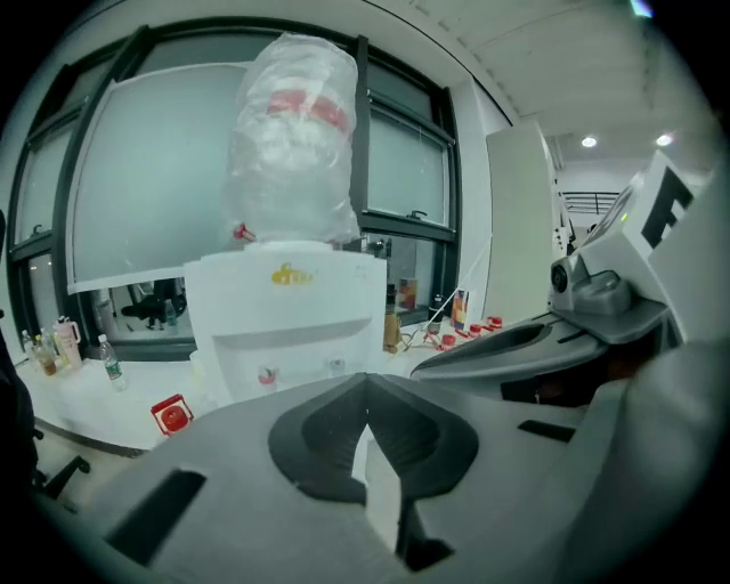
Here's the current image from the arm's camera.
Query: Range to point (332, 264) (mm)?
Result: 239
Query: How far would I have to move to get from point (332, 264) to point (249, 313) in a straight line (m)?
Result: 0.131
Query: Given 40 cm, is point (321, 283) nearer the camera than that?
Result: yep
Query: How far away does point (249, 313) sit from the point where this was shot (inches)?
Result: 7.8
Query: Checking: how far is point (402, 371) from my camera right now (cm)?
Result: 75.3
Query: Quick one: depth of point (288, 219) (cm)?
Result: 25.5
